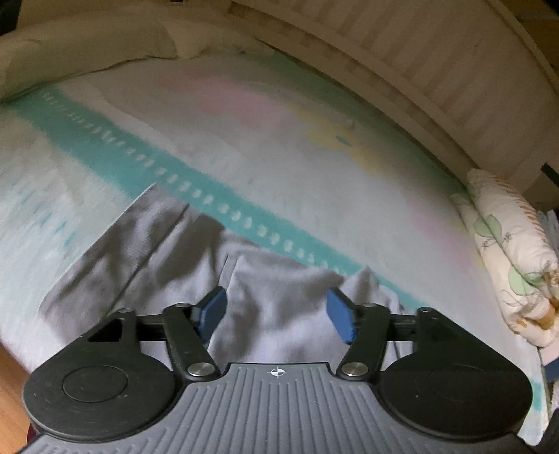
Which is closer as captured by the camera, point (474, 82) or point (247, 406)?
point (247, 406)

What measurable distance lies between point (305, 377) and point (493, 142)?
139.6 cm

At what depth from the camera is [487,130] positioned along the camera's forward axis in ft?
2.837

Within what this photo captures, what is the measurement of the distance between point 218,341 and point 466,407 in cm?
17.2

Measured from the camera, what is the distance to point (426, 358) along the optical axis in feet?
0.204

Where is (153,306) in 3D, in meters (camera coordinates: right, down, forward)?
(-0.098, 0.051, 0.170)

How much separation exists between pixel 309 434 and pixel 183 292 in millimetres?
175

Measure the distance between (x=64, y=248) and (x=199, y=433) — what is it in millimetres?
220

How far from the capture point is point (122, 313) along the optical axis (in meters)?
0.084

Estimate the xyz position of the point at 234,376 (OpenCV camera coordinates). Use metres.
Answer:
(-0.013, 0.037, 0.061)

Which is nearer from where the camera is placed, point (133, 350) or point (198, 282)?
point (133, 350)

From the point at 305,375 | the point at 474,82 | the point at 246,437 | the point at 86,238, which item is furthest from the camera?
the point at 474,82

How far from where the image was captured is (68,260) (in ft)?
0.535

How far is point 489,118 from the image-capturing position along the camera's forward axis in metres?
0.822

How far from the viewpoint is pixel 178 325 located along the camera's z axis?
0.084 meters

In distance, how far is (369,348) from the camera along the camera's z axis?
73mm

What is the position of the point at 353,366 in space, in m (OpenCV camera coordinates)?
(0.019, 0.036, 0.064)

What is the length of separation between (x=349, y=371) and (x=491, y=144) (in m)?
1.384

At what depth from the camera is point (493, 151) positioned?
911mm

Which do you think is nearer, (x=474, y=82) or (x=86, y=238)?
(x=86, y=238)

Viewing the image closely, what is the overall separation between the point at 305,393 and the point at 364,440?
0.019m

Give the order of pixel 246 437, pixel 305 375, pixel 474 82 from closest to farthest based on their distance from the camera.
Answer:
pixel 246 437 < pixel 305 375 < pixel 474 82

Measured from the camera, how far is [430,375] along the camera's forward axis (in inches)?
2.14
